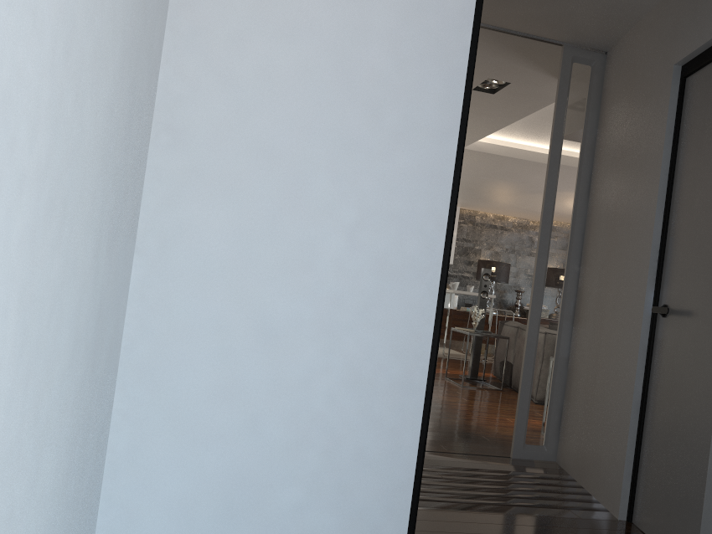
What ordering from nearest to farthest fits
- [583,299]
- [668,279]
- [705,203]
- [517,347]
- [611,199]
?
[705,203]
[668,279]
[611,199]
[583,299]
[517,347]

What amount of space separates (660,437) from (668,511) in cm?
31

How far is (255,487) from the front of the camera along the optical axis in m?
1.86

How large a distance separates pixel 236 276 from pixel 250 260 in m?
0.05

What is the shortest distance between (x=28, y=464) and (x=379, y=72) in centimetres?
129

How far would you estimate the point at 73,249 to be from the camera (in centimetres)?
110

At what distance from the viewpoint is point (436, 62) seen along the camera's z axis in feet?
6.37

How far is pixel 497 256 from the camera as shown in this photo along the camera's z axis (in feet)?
44.3

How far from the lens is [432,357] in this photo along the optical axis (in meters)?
1.97

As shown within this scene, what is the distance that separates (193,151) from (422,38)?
26.1 inches

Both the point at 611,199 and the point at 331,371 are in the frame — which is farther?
the point at 611,199

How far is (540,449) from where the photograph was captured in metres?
4.33

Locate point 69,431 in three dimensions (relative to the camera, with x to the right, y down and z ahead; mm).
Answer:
(-477, 275, 1269)

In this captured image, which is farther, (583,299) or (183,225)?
(583,299)

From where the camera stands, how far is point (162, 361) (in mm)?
1824

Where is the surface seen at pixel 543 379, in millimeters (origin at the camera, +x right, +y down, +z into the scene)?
(1122, 676, 4342)

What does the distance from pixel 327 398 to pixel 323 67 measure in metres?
0.85

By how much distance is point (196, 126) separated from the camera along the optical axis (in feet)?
6.03

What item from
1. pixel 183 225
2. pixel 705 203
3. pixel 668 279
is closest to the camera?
pixel 183 225

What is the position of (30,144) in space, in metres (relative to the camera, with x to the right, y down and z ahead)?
(-0.34, -0.13, 0.81)

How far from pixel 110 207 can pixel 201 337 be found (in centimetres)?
54

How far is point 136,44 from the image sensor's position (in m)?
1.42
